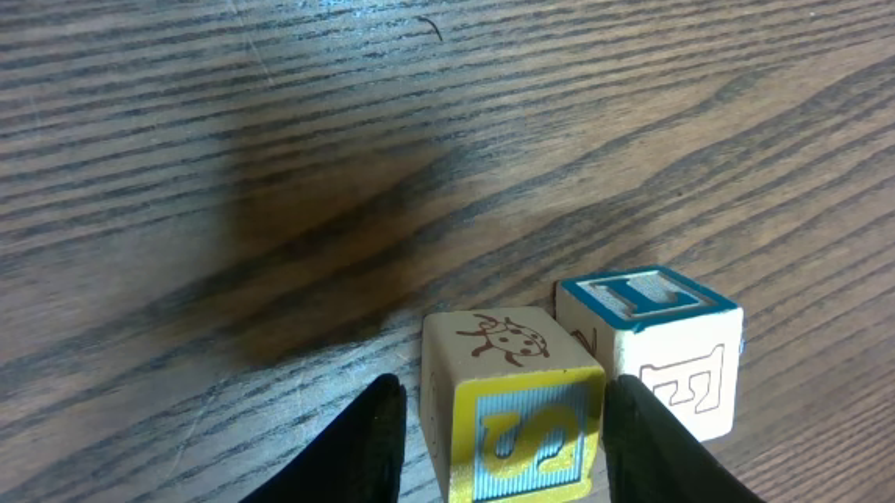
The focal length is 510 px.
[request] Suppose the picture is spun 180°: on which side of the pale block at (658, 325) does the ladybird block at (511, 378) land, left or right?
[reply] right
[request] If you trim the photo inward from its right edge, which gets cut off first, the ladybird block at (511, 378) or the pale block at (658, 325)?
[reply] the pale block
